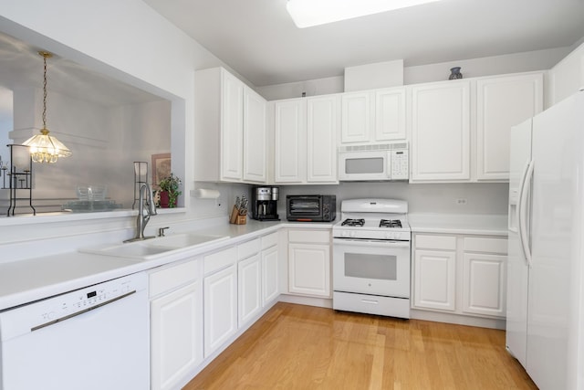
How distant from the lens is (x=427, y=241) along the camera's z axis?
2.72 m

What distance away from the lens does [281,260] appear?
123 inches

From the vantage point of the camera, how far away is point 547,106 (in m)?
2.60

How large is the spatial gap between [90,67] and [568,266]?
2.98 metres

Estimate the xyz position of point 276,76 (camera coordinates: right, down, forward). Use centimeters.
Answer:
(-18, -145, 353)

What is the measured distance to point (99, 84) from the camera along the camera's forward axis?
11.9ft

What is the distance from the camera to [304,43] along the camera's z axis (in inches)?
108

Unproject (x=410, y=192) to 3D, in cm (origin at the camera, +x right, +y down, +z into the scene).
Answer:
(134, -3, 328)

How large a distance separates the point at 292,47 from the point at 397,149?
4.82ft

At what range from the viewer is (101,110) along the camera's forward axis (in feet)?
14.8

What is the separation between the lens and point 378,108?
10.1 ft

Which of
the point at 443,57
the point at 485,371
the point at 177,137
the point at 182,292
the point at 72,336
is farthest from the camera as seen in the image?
the point at 443,57

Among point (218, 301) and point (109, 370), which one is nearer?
point (109, 370)

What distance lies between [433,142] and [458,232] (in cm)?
92

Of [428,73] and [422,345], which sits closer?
[422,345]

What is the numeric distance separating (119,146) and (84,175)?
0.70m

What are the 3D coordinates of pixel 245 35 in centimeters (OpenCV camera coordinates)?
(-41, -144, 259)

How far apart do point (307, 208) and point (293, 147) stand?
2.43 ft

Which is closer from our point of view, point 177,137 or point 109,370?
point 109,370

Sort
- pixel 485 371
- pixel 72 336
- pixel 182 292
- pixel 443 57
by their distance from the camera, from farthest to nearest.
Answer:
pixel 443 57
pixel 485 371
pixel 182 292
pixel 72 336

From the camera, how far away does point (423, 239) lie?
2.73m

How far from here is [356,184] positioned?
136 inches

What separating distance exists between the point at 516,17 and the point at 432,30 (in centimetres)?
61
